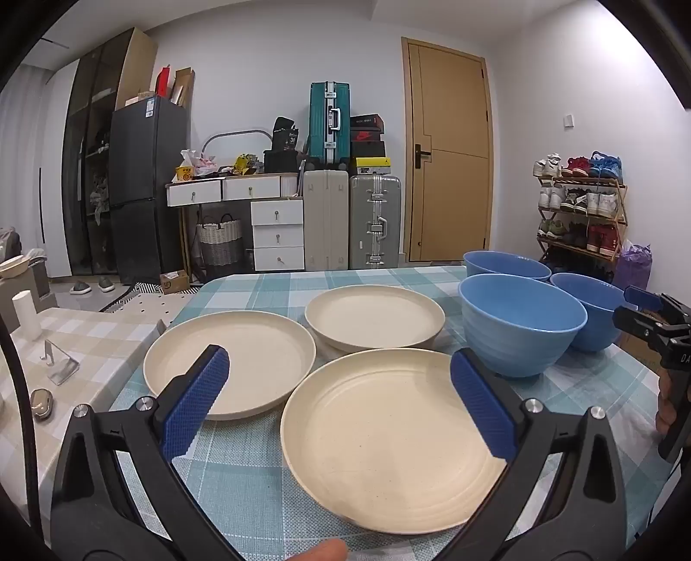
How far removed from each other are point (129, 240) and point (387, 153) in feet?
8.800

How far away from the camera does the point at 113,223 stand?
1.923 metres

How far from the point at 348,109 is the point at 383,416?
2.245 meters

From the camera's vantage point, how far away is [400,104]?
2.307m

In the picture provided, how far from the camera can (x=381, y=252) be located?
2187mm

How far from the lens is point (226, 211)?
88.71 inches

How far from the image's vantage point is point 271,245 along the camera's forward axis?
2.137m

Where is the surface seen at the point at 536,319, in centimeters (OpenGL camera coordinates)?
(32.5, -8.0, -33.8)

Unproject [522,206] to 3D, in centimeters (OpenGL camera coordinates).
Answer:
(196.7, 67.4, -224.9)

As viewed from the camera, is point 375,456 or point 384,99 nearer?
point 375,456

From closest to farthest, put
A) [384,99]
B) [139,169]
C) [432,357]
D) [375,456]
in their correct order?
1. [375,456]
2. [432,357]
3. [139,169]
4. [384,99]

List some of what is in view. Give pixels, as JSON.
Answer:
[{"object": "metal stand", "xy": [61, 363]}, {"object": "beige checked cloth", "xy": [99, 341]}, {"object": "white cylinder", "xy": [26, 313]}]

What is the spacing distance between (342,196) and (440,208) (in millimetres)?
1254

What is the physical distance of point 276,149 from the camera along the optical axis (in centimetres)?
201.3

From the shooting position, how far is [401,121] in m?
2.368

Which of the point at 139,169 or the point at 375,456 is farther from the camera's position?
the point at 139,169

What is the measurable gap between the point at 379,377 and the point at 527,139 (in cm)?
296.4

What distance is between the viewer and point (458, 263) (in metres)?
2.813
